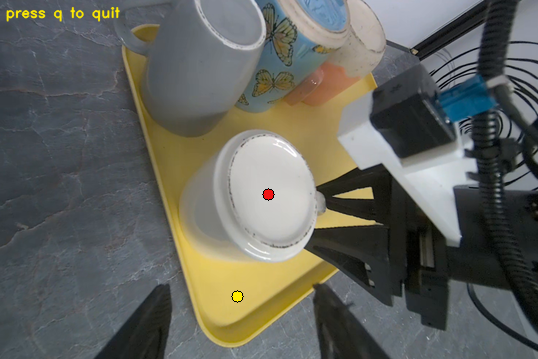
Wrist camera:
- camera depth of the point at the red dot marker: 144 millimetres
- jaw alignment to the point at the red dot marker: right 17 millimetres; up 4 millimetres
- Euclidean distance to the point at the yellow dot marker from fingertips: 128 millimetres
